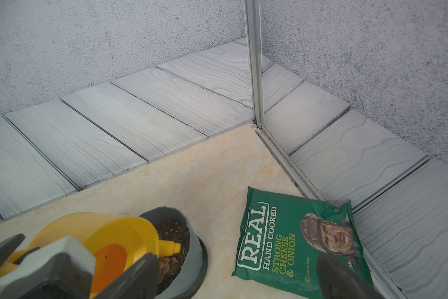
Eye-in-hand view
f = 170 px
Prompt: What left-right shift would put the TCP in line with the crisp bag at column 286, row 232?
Response: 0.098 m to the right

Prompt: After going 0.1 m forward, am I still short of the crisp bag at column 286, row 232? Return a boolean.
Response: True

